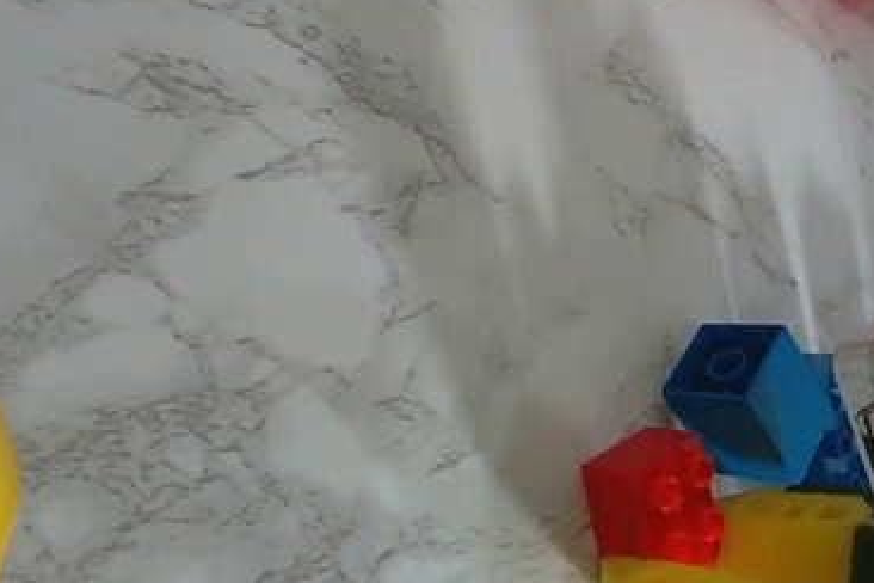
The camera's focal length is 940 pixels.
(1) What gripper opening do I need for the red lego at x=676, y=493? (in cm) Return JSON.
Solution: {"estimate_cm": 3.6}
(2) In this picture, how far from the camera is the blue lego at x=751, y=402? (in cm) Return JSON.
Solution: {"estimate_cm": 27.3}
